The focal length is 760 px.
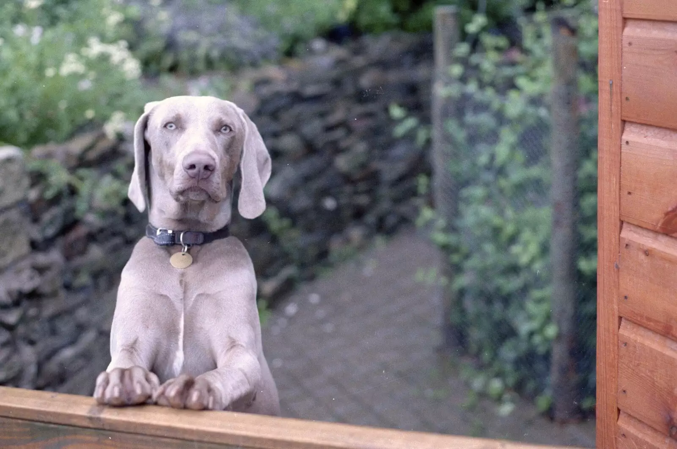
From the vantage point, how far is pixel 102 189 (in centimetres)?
340

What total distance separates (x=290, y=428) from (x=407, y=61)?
5.44 metres

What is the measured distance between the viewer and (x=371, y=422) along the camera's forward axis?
398 cm

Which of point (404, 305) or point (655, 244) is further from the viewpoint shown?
point (404, 305)

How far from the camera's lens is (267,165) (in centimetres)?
168

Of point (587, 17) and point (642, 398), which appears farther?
point (587, 17)

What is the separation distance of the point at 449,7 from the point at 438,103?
1.81ft

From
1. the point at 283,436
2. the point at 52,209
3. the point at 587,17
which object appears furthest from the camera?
the point at 587,17

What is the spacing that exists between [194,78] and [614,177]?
354 cm

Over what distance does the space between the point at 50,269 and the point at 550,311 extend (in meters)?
2.50

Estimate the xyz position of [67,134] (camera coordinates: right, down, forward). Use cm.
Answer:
(-125, -41, 350)

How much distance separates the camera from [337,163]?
5.95 metres

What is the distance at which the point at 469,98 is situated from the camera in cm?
452

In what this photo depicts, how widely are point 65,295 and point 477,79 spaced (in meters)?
2.98

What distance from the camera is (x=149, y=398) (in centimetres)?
149

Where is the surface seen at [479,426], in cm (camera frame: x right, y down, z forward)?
(74, 107, 403)

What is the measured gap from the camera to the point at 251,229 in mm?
4934

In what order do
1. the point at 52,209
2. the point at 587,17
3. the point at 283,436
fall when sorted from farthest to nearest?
1. the point at 587,17
2. the point at 52,209
3. the point at 283,436

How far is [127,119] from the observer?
11.8ft

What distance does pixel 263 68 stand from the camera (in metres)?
5.26

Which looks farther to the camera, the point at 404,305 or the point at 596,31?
the point at 404,305

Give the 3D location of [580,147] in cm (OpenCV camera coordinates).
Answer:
(124, -39, 389)

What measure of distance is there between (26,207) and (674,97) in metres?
2.46
